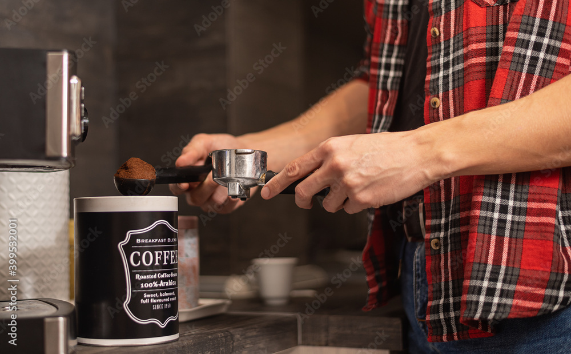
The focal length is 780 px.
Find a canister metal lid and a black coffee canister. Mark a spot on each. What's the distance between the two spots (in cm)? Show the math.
Canister metal lid: pixel (125, 203), depth ≈ 80.0 cm
Black coffee canister: pixel (126, 270), depth ≈ 79.8 cm
Difference in the image plane ≈ 6.8 cm
Depth difference = 80.0 - 79.8 = 0.2 cm
Straight-line distance = √(difference in the image plane² + depth difference²) = √(6.8² + 0.2²) = 6.8 cm
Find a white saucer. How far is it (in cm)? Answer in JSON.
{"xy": [204, 309], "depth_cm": 99.7}
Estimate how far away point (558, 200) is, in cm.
84.9
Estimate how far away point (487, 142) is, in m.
0.821
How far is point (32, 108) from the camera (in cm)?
72.6
